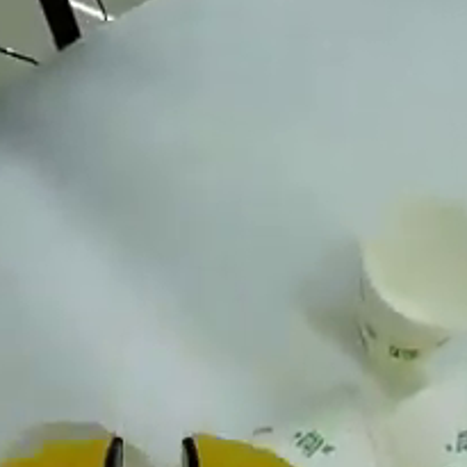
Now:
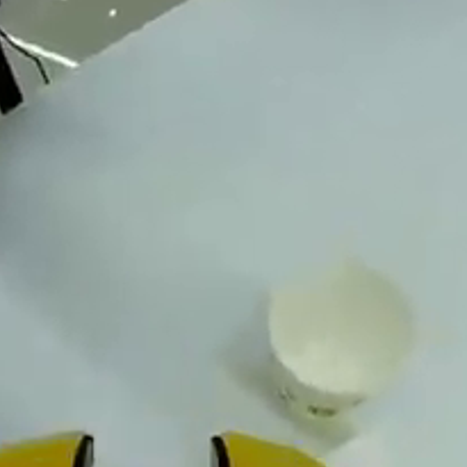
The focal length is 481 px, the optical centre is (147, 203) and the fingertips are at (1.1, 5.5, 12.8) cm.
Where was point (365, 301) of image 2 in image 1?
[460, 240]
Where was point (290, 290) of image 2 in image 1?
[382, 223]
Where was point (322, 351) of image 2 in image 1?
[417, 285]
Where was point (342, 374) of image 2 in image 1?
[438, 309]
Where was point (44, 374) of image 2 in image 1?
[104, 310]
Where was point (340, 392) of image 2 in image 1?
[435, 327]
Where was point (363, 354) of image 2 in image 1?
[457, 290]
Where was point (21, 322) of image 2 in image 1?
[80, 253]
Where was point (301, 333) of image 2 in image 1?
[396, 266]
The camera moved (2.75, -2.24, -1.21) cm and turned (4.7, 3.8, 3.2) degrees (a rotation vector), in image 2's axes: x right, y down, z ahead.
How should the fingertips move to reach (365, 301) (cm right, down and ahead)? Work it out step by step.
Same point in image 1: (460, 240)
Lens distortion: too large to triangulate
Estimated depth: about 21.4 cm
Right of the camera: about 10.6 cm
Down from the camera: about 4.7 cm
Offset = (right, down, depth) - fingertips = (10.6, 4.7, 21.4) - (1.1, 5.5, 12.8) = (9.5, -0.8, 8.6) cm
Between the fingers? no
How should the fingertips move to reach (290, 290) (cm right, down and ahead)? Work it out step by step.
Same point in image 1: (382, 223)
Lens distortion: too large to triangulate
Estimated depth: about 22.9 cm
Right of the camera: about 7.1 cm
Down from the camera: about 4.3 cm
Offset = (right, down, depth) - fingertips = (7.1, 4.3, 22.9) - (1.1, 5.5, 12.8) = (6.0, -1.2, 10.1) cm
Between the fingers? no
